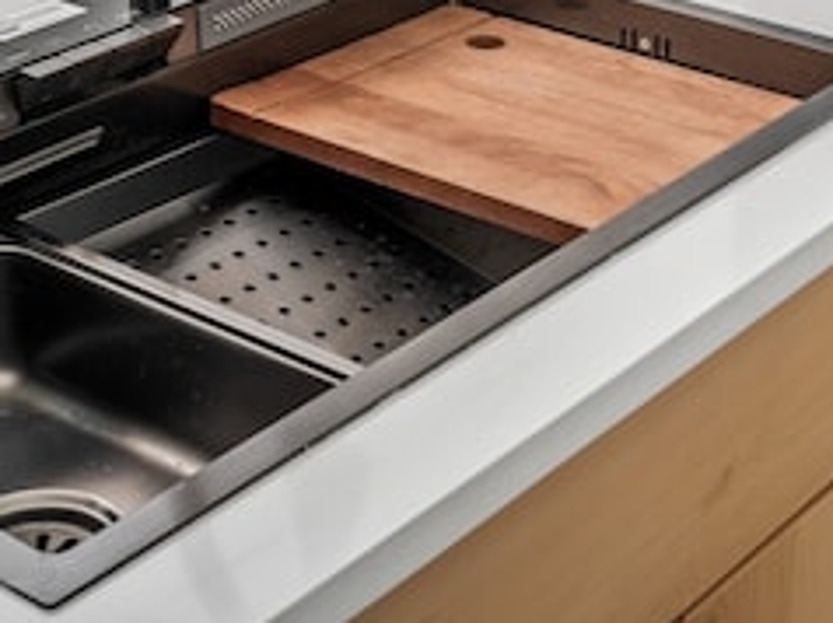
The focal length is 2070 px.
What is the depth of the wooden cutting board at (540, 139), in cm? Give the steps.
Endpoints: (214, 121), (795, 99)
True span ≈ 36.6 cm
Span in the image = √((795 − 214)² + (121 − 99)²) = 581 px
Distance = focal length × true span / span in the image = 2070 × 36.6 / 581 = 130.4 cm
